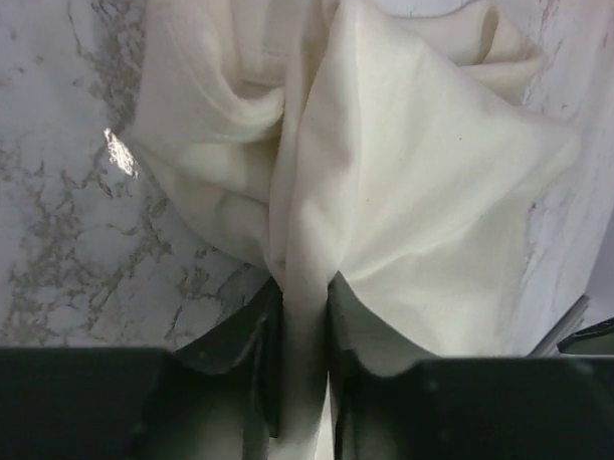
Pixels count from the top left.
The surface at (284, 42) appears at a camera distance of 11.9 centimetres.
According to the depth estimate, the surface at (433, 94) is 14.5 centimetres from the camera.
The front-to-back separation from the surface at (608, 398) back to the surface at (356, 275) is 12.5 centimetres.
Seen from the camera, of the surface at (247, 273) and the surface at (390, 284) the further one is the surface at (390, 284).
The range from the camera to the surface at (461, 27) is 17.8 centimetres.
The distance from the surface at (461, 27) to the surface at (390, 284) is 12.1 centimetres.
